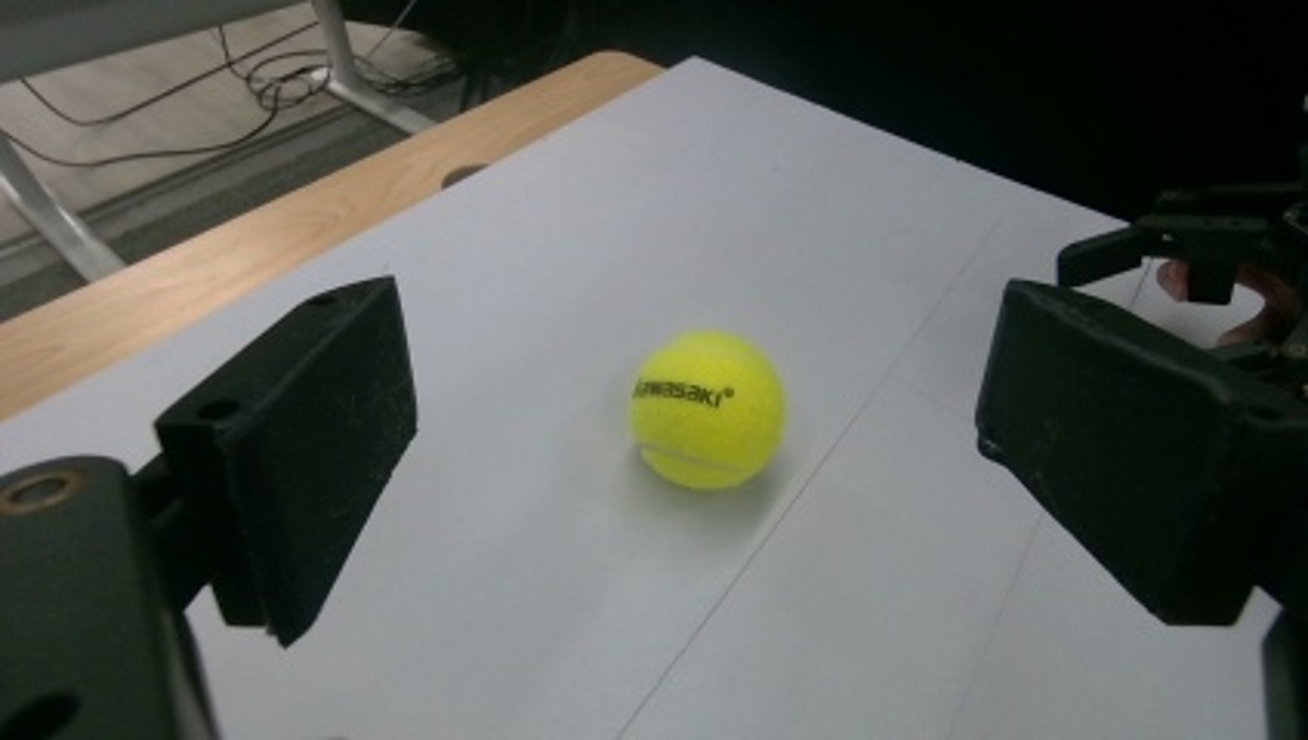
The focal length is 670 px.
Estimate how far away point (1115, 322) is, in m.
0.08
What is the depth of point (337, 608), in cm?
25.1
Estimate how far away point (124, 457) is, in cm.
28.9
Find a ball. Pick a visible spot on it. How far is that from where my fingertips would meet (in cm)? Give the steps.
Where the fingertips would meet: pixel (682, 340), depth ≈ 10.8 cm
Ball: pixel (707, 408), depth ≈ 25.8 cm
Forward = object depth - fingertip depth = 25.8 - 10.8 = 15.0 cm
Right of the fingertips ≈ 1.6 cm
Down from the fingertips ≈ 1.9 cm
Distance = √(forward² + right² + down²) = √(15.0² + 1.6² + 1.9²) = 15.2 cm
